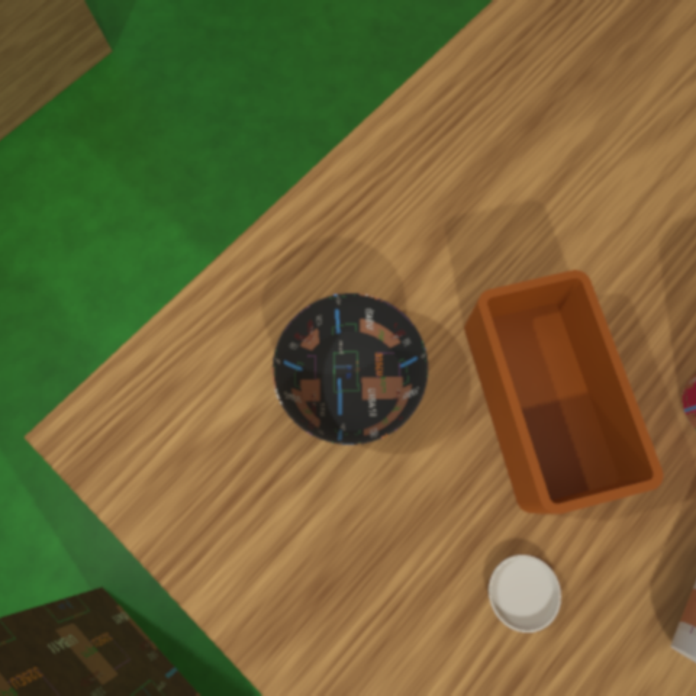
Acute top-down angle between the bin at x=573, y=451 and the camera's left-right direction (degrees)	77
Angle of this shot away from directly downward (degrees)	16
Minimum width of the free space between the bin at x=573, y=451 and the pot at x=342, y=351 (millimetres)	51
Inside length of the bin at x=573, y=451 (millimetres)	176
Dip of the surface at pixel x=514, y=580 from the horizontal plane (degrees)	0
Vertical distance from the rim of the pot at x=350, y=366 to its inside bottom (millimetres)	54
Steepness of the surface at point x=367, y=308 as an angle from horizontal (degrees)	74
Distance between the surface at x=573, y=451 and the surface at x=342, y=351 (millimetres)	232
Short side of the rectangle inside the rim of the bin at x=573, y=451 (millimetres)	86
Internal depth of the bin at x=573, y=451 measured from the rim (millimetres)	65
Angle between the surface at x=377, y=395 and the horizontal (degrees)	0
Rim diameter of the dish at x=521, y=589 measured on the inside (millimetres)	58
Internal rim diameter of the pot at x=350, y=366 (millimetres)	132
